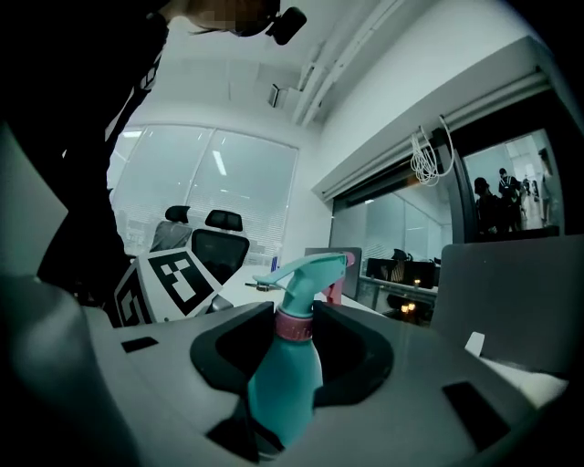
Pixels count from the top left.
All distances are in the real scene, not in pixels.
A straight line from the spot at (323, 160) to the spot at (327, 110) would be 1.06 meters long.
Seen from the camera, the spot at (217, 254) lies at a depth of 1.14 meters.
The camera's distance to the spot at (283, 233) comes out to 1.61 meters.
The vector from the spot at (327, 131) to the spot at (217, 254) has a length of 1.96 meters.
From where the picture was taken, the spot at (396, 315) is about 0.97 meters away.
